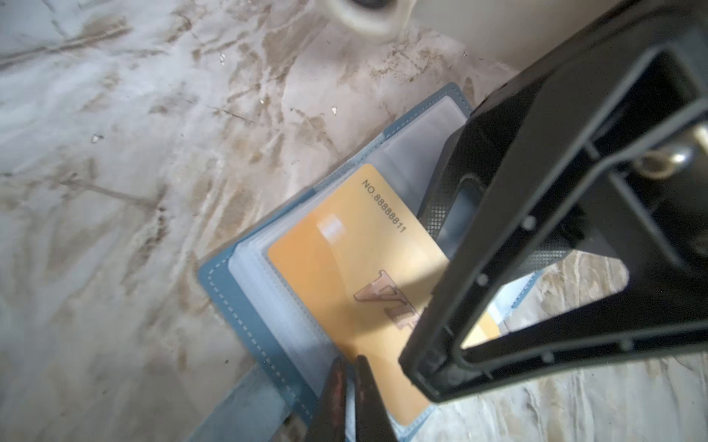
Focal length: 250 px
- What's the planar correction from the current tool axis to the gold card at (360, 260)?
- 0.5 cm to the right and 3.5 cm up, then it's aligned.
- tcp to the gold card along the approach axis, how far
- Close to 2.1 cm.
